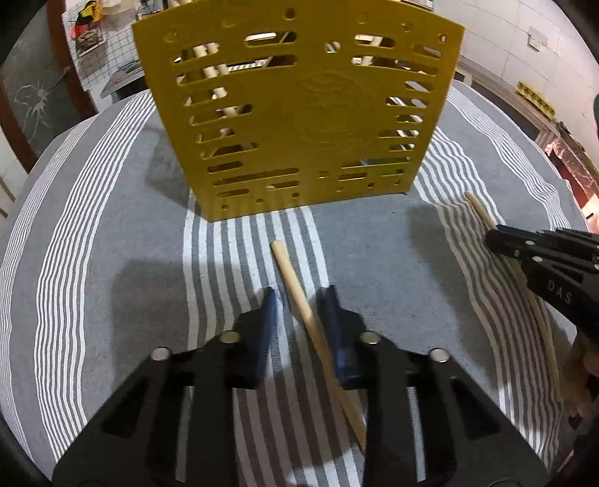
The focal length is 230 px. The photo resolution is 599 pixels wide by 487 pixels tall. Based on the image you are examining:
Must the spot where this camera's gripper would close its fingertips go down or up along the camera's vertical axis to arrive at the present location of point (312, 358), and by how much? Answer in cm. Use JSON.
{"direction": "down", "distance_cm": 2.4}

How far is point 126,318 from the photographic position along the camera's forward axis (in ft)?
0.36

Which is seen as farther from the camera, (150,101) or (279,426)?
(150,101)

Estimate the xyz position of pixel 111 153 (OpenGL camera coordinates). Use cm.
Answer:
(-22.9, 10.4, -19.8)

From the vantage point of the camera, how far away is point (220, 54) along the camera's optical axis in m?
0.07

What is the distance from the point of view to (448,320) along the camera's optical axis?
0.359 feet

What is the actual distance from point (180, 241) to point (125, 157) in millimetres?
155

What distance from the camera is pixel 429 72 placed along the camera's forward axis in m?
0.09

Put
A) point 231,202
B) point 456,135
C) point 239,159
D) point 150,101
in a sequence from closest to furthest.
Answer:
point 239,159 < point 231,202 < point 456,135 < point 150,101

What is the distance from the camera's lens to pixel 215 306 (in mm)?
117

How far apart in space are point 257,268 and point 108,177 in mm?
202

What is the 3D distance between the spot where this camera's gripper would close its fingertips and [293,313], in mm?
16

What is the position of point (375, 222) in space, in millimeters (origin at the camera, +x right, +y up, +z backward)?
(50, 11, -146)

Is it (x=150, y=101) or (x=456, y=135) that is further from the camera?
(x=150, y=101)

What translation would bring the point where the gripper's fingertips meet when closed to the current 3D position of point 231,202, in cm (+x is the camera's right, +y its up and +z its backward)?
(-4.2, 5.7, -0.8)

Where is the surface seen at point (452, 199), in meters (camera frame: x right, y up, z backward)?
(0.125, 0.032, -0.158)

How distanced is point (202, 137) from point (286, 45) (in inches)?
2.49

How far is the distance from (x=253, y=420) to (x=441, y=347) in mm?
107

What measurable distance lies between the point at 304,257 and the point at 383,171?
7.6 cm

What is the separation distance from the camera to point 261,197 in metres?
0.14

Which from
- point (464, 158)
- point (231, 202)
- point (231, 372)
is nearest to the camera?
point (231, 372)

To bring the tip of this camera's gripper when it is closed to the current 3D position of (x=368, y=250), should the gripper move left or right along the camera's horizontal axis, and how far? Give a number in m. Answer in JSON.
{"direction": "right", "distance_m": 0.041}

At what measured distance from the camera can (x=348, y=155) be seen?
5.02 inches

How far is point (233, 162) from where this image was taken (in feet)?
0.40

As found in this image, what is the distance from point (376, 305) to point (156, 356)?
0.353 ft

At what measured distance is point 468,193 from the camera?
6.32 inches

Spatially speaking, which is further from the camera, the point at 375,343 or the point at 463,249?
the point at 463,249
